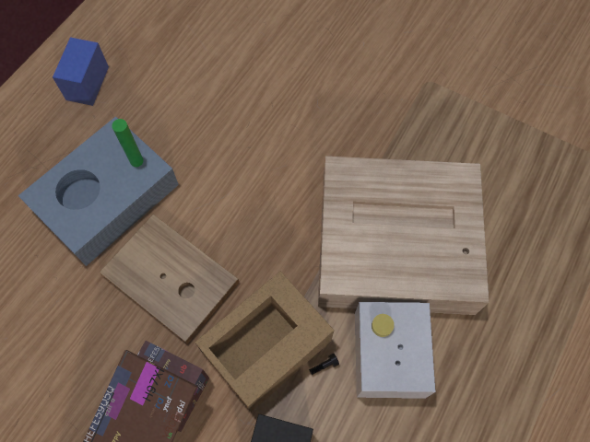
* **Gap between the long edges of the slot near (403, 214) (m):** 0.021
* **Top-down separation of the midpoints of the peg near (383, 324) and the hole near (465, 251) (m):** 0.102
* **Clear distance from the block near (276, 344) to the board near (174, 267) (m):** 0.015
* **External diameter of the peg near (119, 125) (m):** 0.013
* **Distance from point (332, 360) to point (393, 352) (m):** 0.058
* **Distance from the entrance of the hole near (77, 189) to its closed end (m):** 0.020
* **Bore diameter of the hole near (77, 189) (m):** 0.041
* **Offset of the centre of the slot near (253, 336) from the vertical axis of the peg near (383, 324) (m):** 0.108
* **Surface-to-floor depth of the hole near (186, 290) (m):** 0.011
